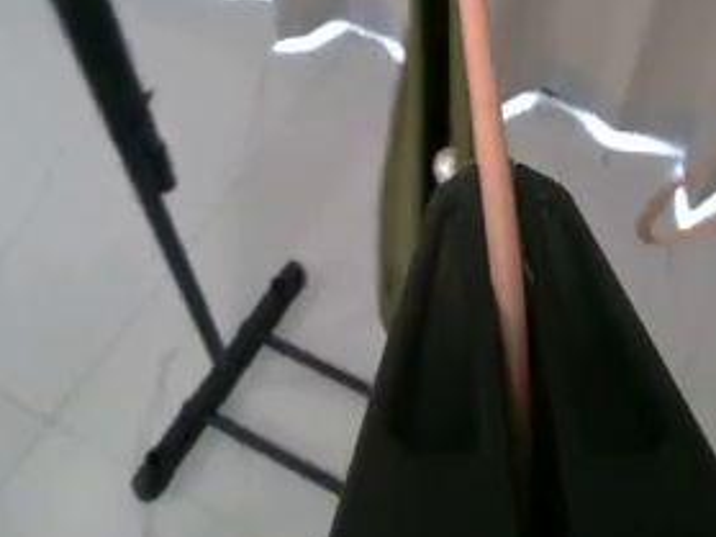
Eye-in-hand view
The point at <109, 301> — depth? (Unit: meters) Reply in plain English.
Somewhere near 1.35 m.
camera to the point at <88, 330> distance pls
(Unit: meters) Reply in plain English.
Maybe 1.32 m.
Estimate how far from the lens the point at <111, 430> is. (Unit: meters) Reply in plain English.
The camera is 1.24 m from the point at <111, 430>.
Has the point at <103, 101> got more than 2 m of space between it and the camera? Answer yes or no.
no
